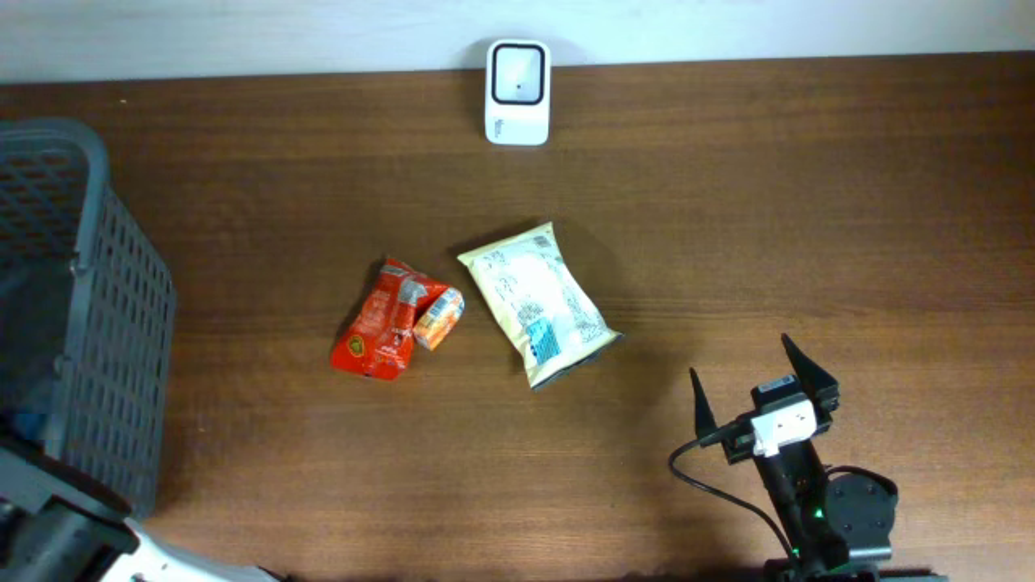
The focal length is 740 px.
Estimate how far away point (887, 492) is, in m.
0.60
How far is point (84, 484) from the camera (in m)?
0.50
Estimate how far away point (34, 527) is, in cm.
47.2
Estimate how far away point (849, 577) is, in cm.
65.3
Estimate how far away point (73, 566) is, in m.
0.48
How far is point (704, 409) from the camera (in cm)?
72.6
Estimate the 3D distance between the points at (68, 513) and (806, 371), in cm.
62.0
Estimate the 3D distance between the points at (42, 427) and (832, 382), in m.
0.79
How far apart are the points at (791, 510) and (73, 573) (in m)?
0.57
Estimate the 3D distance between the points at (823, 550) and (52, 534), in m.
0.59
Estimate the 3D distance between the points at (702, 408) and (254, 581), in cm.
44.6
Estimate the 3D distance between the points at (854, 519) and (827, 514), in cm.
2.0
